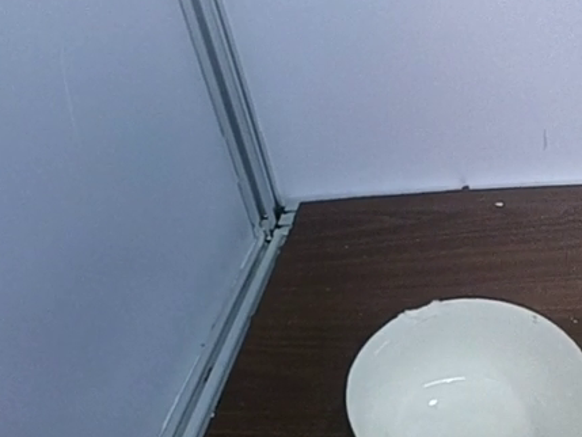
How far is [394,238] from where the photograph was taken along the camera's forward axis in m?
0.39

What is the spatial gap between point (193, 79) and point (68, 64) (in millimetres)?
173

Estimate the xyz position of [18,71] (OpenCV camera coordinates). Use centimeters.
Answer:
(-15.4, -8.8, 22.1)

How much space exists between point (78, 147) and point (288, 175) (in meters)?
0.28

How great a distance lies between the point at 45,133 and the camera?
243 mm

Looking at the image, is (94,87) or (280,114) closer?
(94,87)

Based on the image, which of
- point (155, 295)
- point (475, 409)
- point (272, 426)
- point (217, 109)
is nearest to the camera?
point (475, 409)

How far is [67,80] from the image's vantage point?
26.2cm

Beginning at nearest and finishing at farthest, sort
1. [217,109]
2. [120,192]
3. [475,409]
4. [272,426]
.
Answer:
[475,409], [272,426], [120,192], [217,109]

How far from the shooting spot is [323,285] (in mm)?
359

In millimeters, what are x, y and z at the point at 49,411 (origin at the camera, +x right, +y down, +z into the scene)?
(-138, 108, 219)

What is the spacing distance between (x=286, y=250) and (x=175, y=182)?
11.7 centimetres

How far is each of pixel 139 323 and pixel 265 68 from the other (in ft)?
0.95

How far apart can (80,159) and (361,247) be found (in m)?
0.24

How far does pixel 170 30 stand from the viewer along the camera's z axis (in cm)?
38.7

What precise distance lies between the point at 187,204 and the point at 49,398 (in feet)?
0.70

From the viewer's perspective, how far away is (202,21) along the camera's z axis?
42.5 cm

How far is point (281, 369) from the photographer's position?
0.956ft

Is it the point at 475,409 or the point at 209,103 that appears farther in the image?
the point at 209,103

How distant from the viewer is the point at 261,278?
0.40 meters

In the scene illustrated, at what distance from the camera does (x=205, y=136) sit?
17.34 inches

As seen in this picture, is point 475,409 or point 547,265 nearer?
point 475,409

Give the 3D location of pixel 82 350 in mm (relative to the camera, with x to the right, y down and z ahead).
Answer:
(-129, 80, 253)
